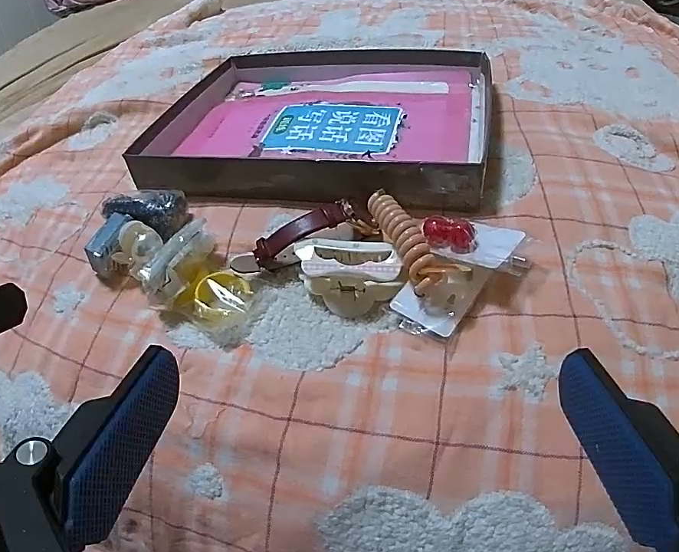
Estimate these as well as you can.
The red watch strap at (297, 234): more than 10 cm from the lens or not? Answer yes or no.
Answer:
Yes.
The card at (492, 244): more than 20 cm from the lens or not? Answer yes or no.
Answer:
Yes.
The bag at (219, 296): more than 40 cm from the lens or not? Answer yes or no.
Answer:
No.
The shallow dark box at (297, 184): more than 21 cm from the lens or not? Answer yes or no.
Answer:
Yes.
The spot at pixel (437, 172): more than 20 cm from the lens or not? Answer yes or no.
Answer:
Yes.
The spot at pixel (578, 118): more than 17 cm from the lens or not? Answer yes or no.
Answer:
Yes.
